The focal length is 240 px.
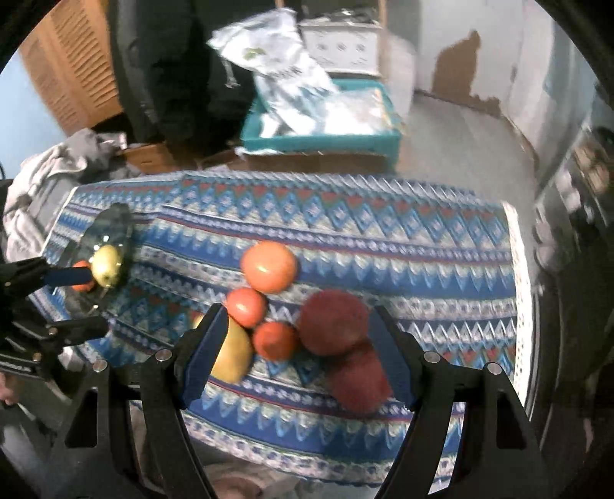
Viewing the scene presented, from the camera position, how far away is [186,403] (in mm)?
61

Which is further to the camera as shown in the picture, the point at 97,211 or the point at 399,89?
the point at 399,89

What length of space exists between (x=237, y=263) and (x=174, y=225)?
0.434 feet

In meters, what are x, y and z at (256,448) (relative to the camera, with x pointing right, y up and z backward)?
(-0.043, -0.215, -0.184)

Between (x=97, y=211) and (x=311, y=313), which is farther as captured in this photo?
(x=97, y=211)

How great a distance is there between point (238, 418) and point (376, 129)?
562mm

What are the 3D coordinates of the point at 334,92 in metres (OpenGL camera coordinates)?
(0.099, 0.418, -0.532)

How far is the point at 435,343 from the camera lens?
0.771ft

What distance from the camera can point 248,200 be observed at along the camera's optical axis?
36.2cm

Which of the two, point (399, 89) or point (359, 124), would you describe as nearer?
point (359, 124)

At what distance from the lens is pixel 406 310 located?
26.5 centimetres

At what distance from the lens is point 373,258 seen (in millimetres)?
304

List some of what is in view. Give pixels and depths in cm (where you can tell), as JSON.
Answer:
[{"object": "big orange fruit", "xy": [268, 266], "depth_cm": 26.5}, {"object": "small orange fruit", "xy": [274, 339], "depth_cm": 23.4}, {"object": "glass plate", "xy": [111, 227]}, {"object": "yellow apple", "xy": [106, 266], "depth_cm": 29.3}]

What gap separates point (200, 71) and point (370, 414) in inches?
31.78

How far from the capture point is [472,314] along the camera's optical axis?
23.5 centimetres

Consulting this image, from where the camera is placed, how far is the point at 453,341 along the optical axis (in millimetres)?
229

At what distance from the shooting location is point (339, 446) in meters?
0.18

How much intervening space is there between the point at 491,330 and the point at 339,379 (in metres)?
0.21
